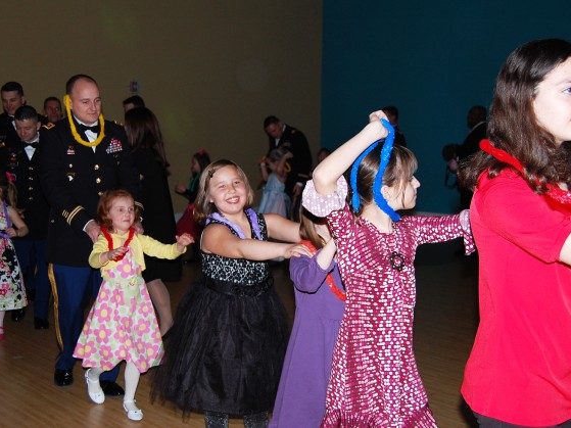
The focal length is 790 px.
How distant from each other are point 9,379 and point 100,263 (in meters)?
1.27

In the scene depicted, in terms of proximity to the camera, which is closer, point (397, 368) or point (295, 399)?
point (397, 368)

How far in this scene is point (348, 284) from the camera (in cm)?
262

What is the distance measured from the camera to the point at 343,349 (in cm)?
261

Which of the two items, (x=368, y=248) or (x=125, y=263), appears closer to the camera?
(x=368, y=248)

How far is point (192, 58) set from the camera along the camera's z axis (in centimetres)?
1280

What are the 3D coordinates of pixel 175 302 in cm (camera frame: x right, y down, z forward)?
(-95, 77, 683)

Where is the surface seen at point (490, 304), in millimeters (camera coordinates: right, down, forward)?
(501, 222, 1941)

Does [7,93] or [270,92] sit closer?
[7,93]

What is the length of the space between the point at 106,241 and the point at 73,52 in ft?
25.9

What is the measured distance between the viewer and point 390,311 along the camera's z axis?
2559mm

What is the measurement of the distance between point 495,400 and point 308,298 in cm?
128

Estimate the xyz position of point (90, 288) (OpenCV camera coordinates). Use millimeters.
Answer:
(-1140, 436, 4621)

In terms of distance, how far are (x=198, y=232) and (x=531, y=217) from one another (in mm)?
6021

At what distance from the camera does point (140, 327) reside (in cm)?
419

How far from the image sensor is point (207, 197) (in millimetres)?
3522

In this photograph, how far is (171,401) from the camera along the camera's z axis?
11.7 ft

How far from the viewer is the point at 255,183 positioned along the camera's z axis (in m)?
13.9

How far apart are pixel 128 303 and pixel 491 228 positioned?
2.70 meters

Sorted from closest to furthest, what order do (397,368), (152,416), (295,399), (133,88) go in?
(397,368), (295,399), (152,416), (133,88)

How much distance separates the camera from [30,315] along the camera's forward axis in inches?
254

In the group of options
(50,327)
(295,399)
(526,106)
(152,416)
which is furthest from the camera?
(50,327)

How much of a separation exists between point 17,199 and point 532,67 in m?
5.34
